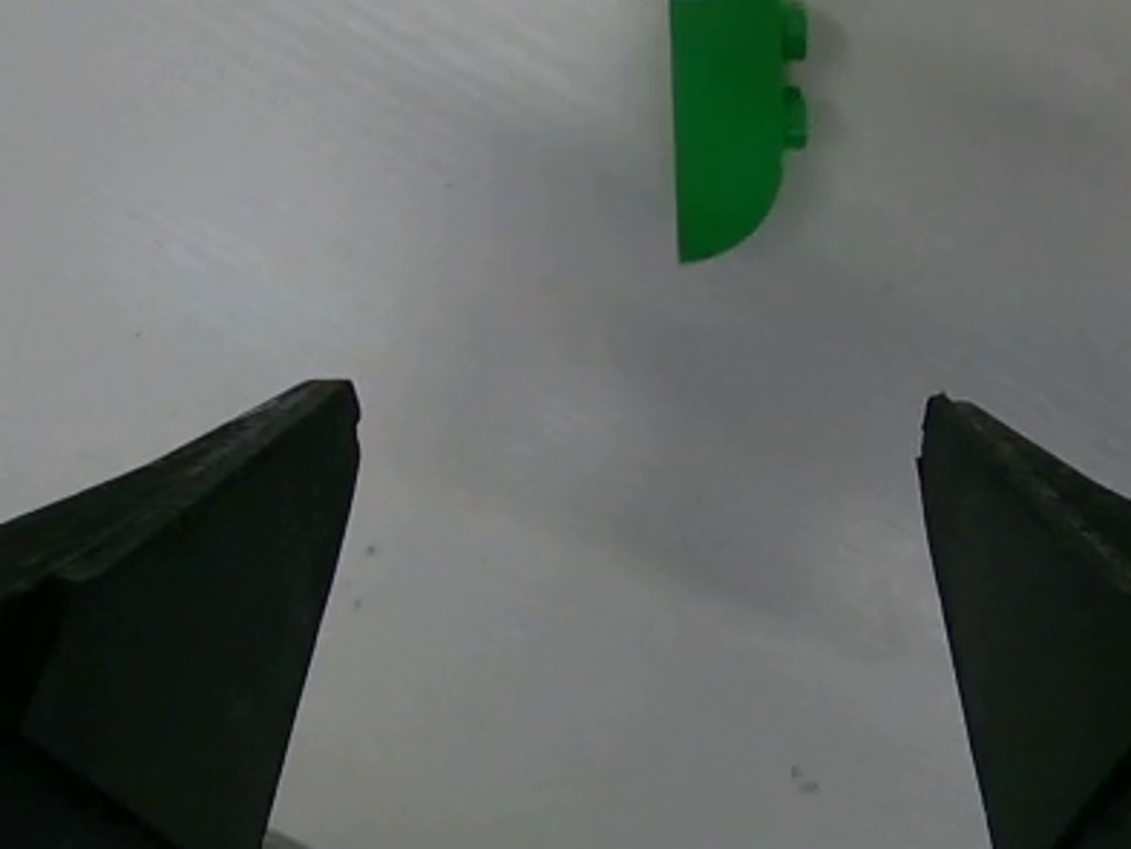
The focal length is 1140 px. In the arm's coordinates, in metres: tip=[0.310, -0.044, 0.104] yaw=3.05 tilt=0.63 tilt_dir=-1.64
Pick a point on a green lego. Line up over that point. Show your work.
Green lego: pixel (729, 38)
Going straight down, the gripper lands at: (657, 261)
Gap right in the picture ~ 0.014 m
Gap up in the picture ~ 0.046 m
Picture right, in the arm's axes = (cos(yaw), sin(yaw)) = (cos(3.05), sin(3.05)) = (-0.996, 0.091)
Picture up, in the arm's axes = (-sin(yaw), cos(yaw)) = (-0.091, -0.996)
Move = gap right * picture right + gap up * picture up = 0.014 * (-0.996, 0.091) + 0.046 * (-0.091, -0.996) = (-0.018, -0.045) m
Target = tip + move = (0.310, -0.044) + (-0.018, -0.045) = (0.292, -0.089) m
Distance to move = sqrt((-0.018)**2 + (-0.045)**2) = 0.048 m
Lined up before moving (within 0.02 m)? 0.048 >= 0.02, so no
